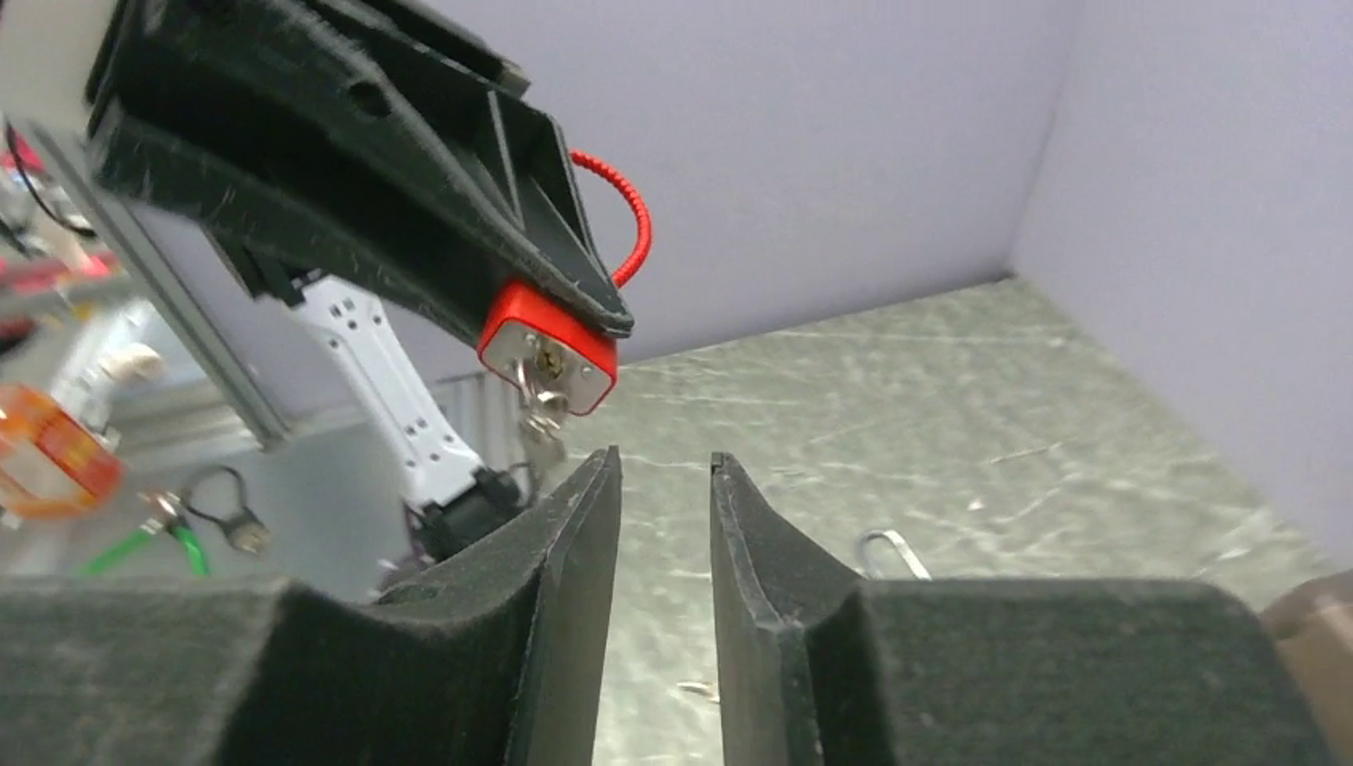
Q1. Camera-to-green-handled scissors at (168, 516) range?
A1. Depth: 74.0cm.

